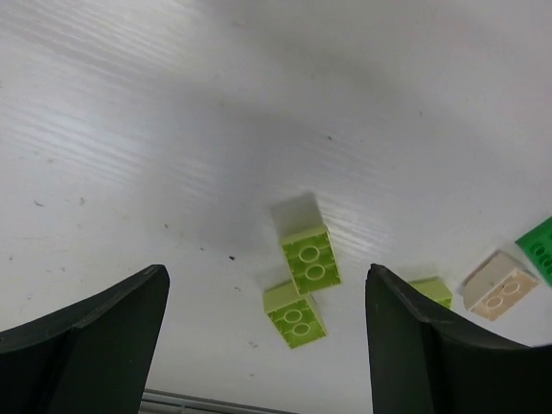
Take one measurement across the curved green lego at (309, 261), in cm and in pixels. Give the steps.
Physical size: about 3.0 cm
Edges: (289, 268), (333, 253)
Apparent size = sqrt((333 - 289)^2 + (268 - 253)^2) = 46 px
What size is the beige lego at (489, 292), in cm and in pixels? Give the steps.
Physical size: about 4.9 cm
Edges: (470, 310), (521, 264)
Apparent size = sqrt((521 - 470)^2 + (310 - 264)^2) = 69 px
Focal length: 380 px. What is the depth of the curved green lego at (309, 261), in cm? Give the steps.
Depth = focal length * physical size / apparent size = 380 * 3.0 / 46 = 24.8 cm
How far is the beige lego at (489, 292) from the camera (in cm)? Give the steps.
Depth = focal length * physical size / apparent size = 380 * 4.9 / 69 = 27.0 cm
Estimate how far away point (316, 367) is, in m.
0.339
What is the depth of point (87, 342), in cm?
9.1
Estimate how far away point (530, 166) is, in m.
0.244
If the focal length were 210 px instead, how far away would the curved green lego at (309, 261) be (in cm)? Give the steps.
Depth = focal length * physical size / apparent size = 210 * 3.0 / 46 = 13.7 cm
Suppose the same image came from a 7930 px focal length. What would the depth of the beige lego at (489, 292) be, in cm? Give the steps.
Depth = focal length * physical size / apparent size = 7930 * 4.9 / 69 = 563.1 cm
